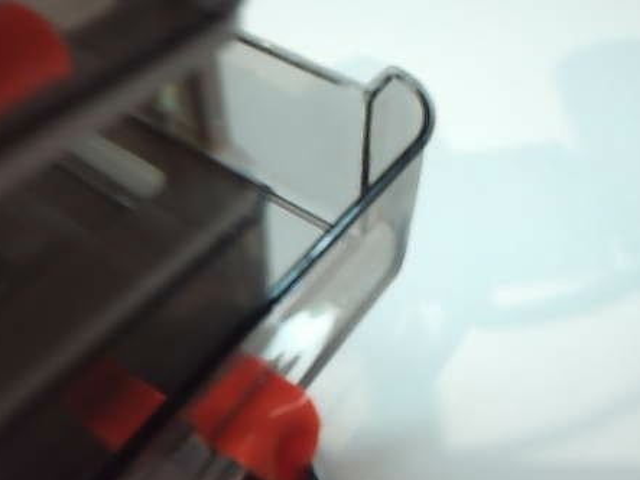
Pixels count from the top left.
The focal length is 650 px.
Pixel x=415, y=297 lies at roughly 0.205 m from the camera.
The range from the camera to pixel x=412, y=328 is 0.197 m.
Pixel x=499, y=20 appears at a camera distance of 0.307 m.
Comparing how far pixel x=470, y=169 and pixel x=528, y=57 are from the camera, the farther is pixel x=528, y=57.
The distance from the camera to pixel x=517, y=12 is 0.312 m.
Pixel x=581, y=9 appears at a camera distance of 0.312 m.
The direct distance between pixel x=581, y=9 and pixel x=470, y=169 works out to 0.131 m.
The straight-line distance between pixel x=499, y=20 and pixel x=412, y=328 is 0.180 m.
